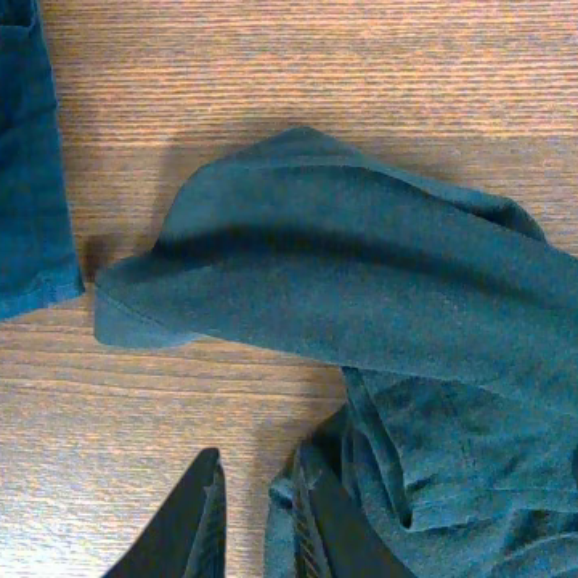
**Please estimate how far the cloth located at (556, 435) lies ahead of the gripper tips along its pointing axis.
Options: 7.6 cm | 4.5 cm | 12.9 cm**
7.6 cm

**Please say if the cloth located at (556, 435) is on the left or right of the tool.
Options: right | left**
right

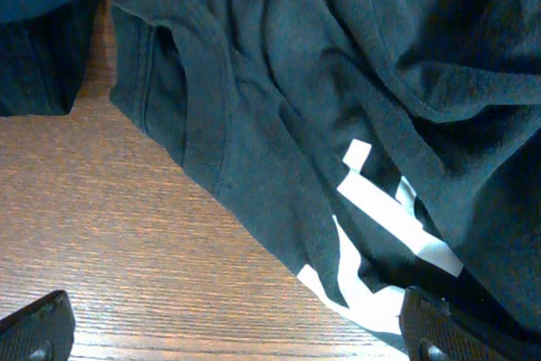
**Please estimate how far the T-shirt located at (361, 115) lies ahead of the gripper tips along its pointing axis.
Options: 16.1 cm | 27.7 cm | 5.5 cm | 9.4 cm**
9.4 cm

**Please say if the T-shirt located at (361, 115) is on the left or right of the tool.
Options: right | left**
right

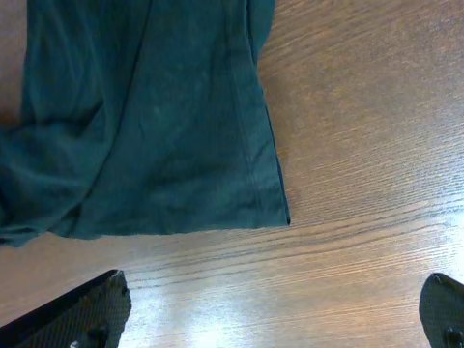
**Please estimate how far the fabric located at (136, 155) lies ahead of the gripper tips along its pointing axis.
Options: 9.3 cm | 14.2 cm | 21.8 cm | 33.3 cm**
21.8 cm

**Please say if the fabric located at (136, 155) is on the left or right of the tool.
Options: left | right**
left

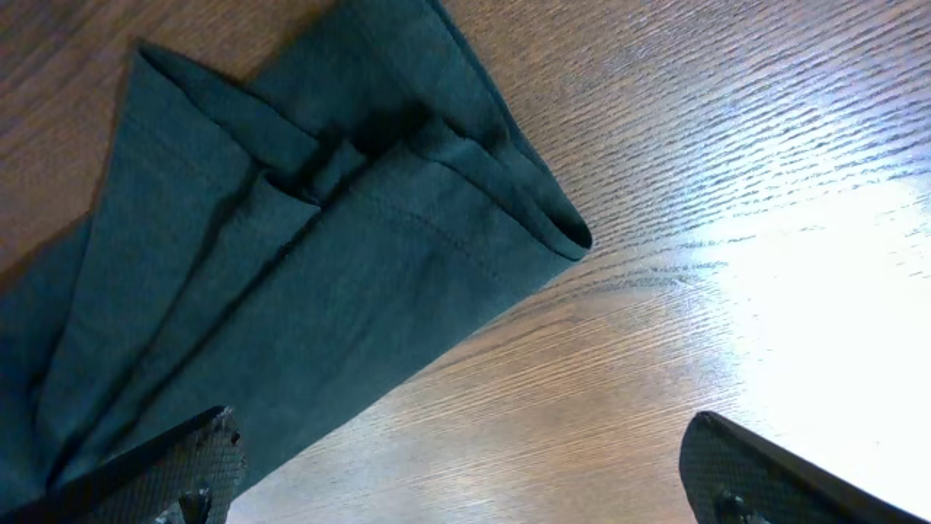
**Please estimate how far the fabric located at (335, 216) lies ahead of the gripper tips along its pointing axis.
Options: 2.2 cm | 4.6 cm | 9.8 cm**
9.8 cm

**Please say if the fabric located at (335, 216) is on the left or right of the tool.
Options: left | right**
left

